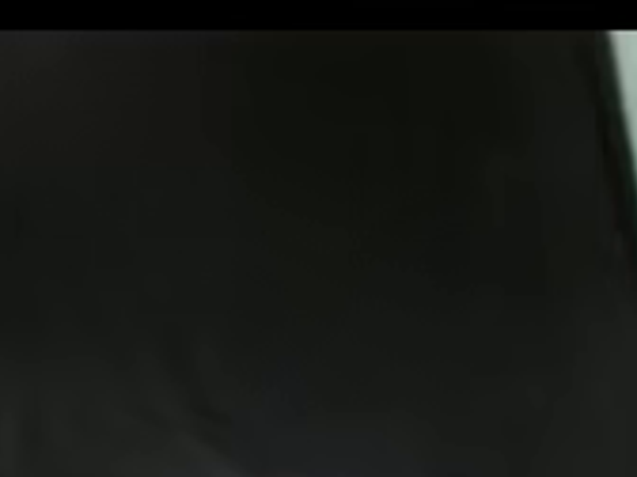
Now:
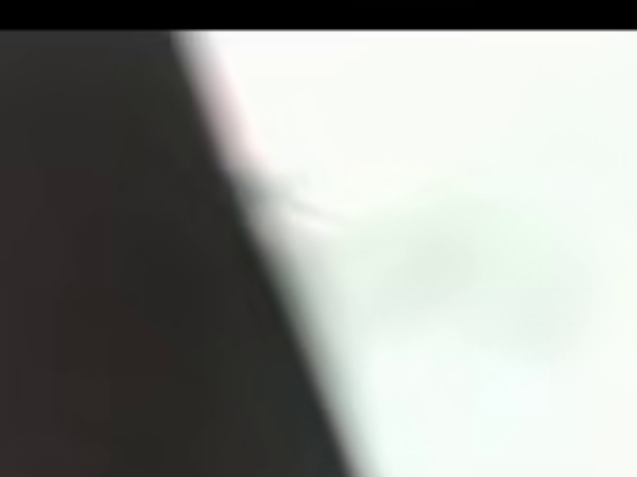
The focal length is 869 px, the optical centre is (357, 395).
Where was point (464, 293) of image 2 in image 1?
out of view
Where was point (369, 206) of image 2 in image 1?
out of view
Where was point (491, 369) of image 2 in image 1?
out of view
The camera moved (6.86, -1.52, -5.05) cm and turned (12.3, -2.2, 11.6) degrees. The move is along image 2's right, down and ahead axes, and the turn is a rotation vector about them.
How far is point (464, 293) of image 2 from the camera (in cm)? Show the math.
Match in image 1: out of view, so can't triangulate
Estimated depth ≈ 23.8 cm
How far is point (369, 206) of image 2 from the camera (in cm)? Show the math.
Match in image 1: out of view, so can't triangulate
Estimated depth ≈ 24.6 cm
